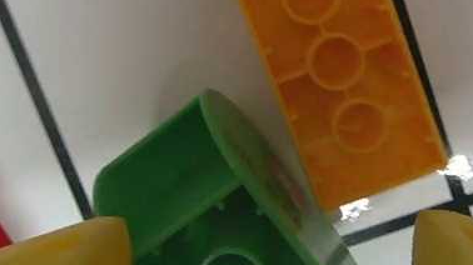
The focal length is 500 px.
Operator: Which way to the orange brick at pixel (334, 56) from the tool tip, left or right? Use a full sentence.
Robot: Relative to the end effector, the orange brick at pixel (334, 56) falls on the right.
Operator: how far do the fingers have to go forward to get to the orange brick at pixel (334, 56)
Roughly is fine. Use a full sentence.
Robot: The approach depth from the fingertips to the orange brick at pixel (334, 56) is about 0.03 metres.
Operator: What left-right and up-down translation of the end effector aligns it with the round face plate at pixel (222, 255), leaving depth alone? Roughly is fine. Use a full sentence.
Robot: Aligning the claw with the round face plate at pixel (222, 255) in the gripper's frame takes 0.01 metres to the left and 0.01 metres down.
Operator: Guess how far the round face plate at pixel (222, 255) is from the lens. Roughly is fine. Use a full sentence.
Robot: From the lens, the round face plate at pixel (222, 255) is about 0.10 metres away.
